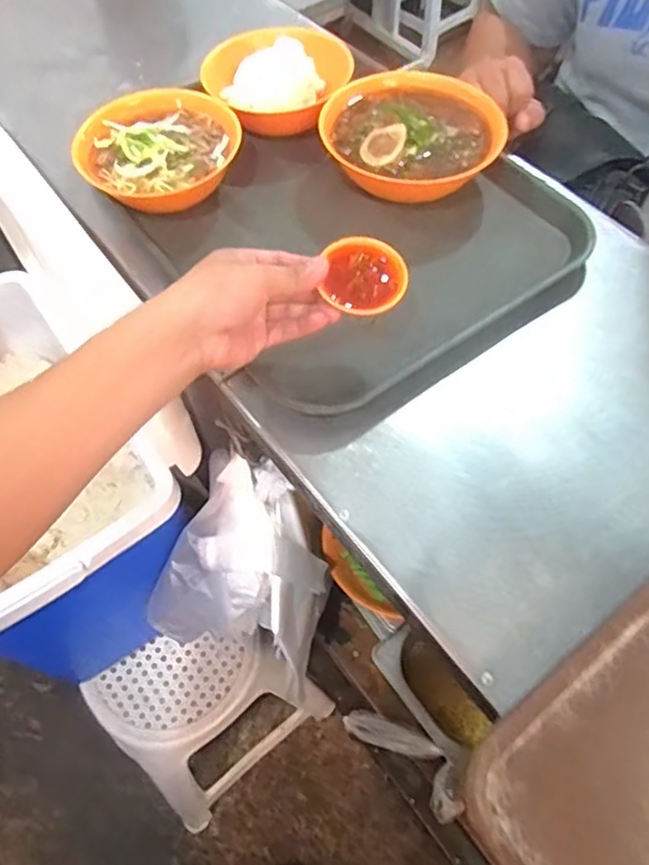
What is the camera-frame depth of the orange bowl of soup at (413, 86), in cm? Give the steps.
Opposite edges: (318, 133), (509, 133)
Physical span across the line of sight ≈ 18.8 cm
Span in the image = 509 - 318 = 191 px
Focal length ≈ 630 px
Distance from the camera = focal length × physical span / span in the image = 630 × 18.8 / 191 = 62.0 cm
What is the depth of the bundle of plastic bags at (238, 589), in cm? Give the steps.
Opposite edges: (269, 460), (190, 642)
Physical span across the line of sight ≈ 22.3 cm
Span in the image = √((269 - 190)² + (642 - 460)²) = 198 px
Distance from the camera = focal length × physical span / span in the image = 630 × 22.3 / 198 = 71.0 cm
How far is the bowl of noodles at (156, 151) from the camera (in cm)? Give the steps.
Opposite edges: (70, 151), (239, 151)
Physical span across the line of sight ≈ 17.0 cm
Span in the image = 239 - 70 = 169 px
Distance from the camera = focal length × physical span / span in the image = 630 × 17.0 / 169 = 63.4 cm
